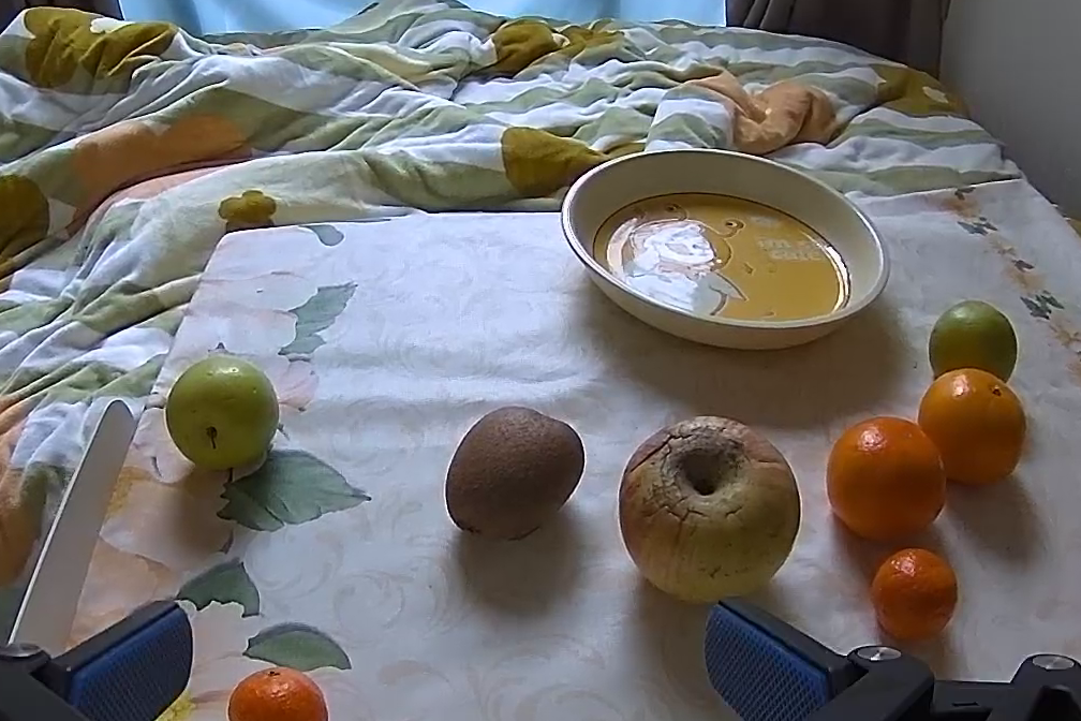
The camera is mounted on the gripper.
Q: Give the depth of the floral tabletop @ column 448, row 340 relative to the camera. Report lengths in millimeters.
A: 433 mm
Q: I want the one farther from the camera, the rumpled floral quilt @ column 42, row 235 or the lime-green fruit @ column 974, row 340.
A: the rumpled floral quilt
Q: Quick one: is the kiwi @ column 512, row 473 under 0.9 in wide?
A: no
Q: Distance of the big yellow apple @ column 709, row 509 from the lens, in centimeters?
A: 27.3 cm
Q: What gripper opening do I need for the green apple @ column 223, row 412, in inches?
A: 2.1 in
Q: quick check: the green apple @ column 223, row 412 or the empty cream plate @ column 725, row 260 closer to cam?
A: the green apple
